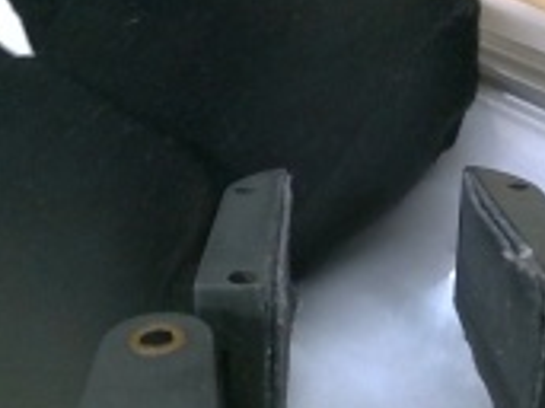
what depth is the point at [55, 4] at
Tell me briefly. 21.4 cm from the camera.
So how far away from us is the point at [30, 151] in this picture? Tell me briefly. Approximately 18.2 cm.
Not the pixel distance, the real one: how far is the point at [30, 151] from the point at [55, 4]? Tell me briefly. Estimated: 5.8 cm.
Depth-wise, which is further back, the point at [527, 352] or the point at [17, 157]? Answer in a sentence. The point at [17, 157] is deeper.
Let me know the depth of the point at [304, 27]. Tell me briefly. 17.1 cm, roughly.
